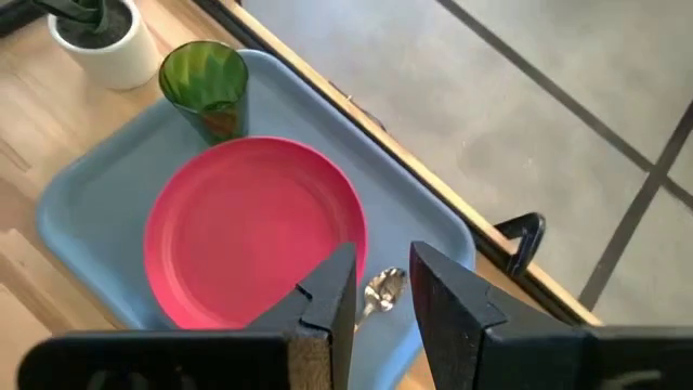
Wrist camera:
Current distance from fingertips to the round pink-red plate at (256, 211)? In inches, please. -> 14.1 inches
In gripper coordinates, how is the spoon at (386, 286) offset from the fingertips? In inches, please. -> 1.2 inches right; 7.8 inches down; 10.6 inches forward
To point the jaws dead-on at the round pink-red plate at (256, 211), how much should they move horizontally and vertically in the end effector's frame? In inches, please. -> 5.1 inches left; 4.7 inches down
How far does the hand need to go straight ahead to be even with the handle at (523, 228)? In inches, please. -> 13.6 inches
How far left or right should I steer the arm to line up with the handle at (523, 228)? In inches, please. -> 8.9 inches right
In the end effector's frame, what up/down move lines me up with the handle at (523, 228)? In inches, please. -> 6.2 inches down
